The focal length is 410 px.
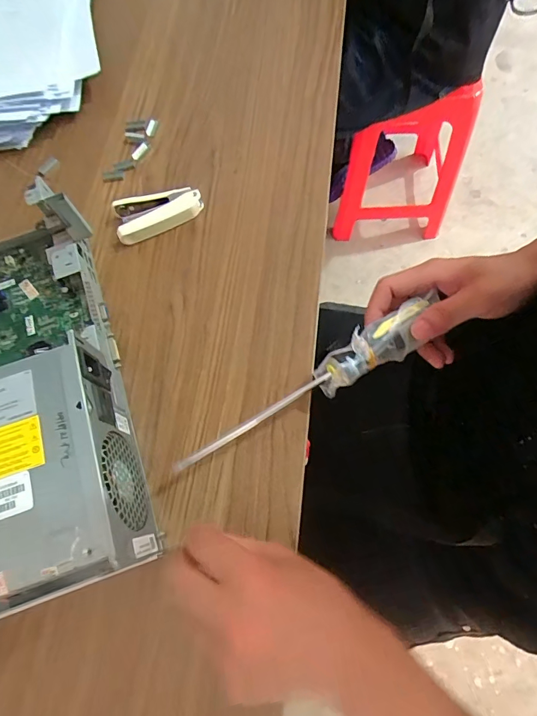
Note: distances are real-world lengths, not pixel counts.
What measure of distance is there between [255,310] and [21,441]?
216mm

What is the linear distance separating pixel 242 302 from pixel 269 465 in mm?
153

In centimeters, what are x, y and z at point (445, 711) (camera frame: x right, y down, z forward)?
(10.2, 20.5, 23.5)

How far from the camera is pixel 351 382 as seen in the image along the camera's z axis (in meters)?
0.323

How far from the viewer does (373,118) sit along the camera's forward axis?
811mm

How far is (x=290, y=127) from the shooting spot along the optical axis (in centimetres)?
46.9

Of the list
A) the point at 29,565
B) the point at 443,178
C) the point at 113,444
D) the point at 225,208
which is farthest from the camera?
the point at 443,178

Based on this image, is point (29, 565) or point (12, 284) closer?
point (29, 565)

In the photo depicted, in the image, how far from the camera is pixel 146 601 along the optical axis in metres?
0.307

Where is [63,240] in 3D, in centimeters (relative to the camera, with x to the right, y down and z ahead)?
(-19.3, -11.1, 38.1)

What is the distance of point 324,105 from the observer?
486 millimetres

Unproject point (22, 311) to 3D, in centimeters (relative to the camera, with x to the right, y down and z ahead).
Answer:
(-23.5, -4.5, 38.8)

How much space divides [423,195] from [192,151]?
98.8 centimetres

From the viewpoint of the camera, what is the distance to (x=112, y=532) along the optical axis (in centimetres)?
25.2

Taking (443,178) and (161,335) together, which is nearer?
(161,335)

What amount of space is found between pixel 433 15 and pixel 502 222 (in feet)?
2.233

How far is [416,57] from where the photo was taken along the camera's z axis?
0.740m

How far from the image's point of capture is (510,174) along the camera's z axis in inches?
50.89

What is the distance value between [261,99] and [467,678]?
1.114m

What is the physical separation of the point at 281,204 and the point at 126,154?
7.56 inches

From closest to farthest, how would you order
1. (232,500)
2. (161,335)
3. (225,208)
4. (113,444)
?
1. (113,444)
2. (232,500)
3. (161,335)
4. (225,208)

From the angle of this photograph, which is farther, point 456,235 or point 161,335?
point 456,235

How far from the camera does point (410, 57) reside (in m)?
0.737
